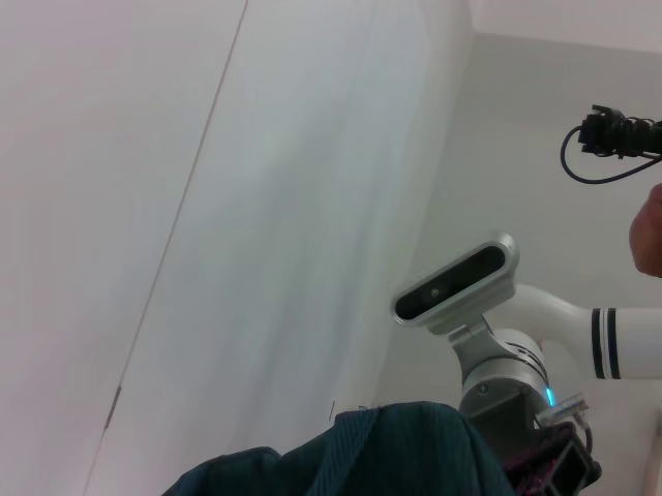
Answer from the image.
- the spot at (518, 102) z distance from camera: 1.8 meters.
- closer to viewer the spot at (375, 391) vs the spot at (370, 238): The spot at (370, 238).
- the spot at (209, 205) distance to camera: 0.7 meters.
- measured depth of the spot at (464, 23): 1.7 meters.
